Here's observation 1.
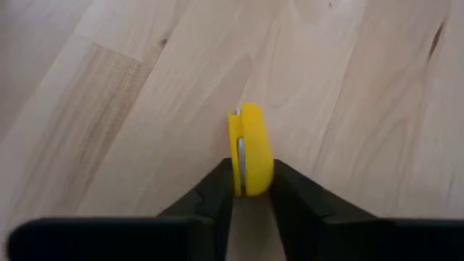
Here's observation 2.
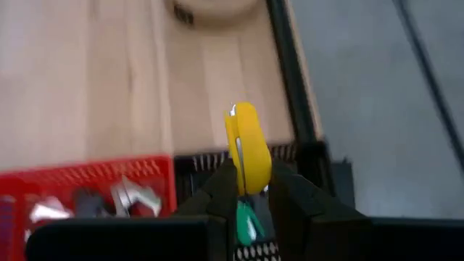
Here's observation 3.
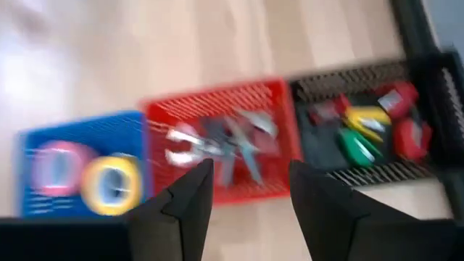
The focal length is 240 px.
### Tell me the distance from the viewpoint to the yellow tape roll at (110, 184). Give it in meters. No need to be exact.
0.25

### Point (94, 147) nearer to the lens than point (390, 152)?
No

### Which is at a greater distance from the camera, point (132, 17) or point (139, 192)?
point (132, 17)

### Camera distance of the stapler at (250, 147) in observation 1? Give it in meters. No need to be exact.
0.10

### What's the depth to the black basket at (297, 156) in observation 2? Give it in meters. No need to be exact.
0.26

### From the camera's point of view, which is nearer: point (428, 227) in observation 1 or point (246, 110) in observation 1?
point (428, 227) in observation 1

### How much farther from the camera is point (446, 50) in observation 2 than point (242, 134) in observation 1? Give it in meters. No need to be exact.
1.40

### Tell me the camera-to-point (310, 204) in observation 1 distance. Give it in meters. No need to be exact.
0.07

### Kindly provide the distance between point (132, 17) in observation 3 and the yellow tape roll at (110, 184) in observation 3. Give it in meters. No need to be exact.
0.23

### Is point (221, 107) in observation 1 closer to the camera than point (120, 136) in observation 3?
Yes

